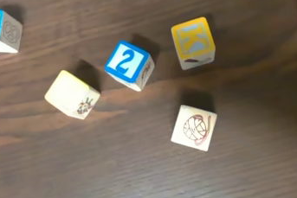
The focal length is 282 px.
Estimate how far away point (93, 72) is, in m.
0.27
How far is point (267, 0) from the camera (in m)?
0.26
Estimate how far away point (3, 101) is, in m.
0.28
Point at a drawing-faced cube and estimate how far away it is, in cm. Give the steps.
Location: (195, 127)
Endpoints: (175, 122), (212, 133)
Span in pixels = √((212 − 175)² + (133 − 122)²) = 39 px
Real span ≈ 3.1 cm
Distance from the camera = focal length × real span / span in pixels = 282 × 3.1 / 39 = 22.4 cm
